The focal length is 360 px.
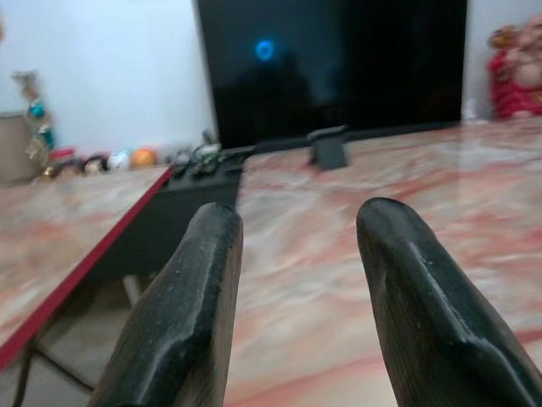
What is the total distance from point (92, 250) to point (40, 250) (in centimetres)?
8.7

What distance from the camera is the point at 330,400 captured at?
0.21 metres

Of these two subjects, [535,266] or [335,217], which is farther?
[335,217]

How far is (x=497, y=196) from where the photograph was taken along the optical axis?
0.46 meters

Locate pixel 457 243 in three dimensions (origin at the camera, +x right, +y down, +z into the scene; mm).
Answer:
(193, 41, 362)

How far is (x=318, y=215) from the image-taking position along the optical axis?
1.589ft

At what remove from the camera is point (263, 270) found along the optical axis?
0.36 metres

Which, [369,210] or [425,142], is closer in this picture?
[369,210]

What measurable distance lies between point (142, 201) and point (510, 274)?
63.2 centimetres

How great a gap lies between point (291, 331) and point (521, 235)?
26.6cm

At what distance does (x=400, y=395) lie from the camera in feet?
0.24

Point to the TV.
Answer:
(336,54)

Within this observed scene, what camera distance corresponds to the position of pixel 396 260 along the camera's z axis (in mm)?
73

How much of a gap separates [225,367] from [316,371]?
184 millimetres

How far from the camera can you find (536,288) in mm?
280

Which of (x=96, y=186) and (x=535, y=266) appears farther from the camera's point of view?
(x=96, y=186)

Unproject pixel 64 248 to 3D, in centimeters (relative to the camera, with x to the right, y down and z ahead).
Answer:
(-29.3, 6.4, 50.7)

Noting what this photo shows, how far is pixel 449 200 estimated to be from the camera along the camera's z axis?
0.47 meters
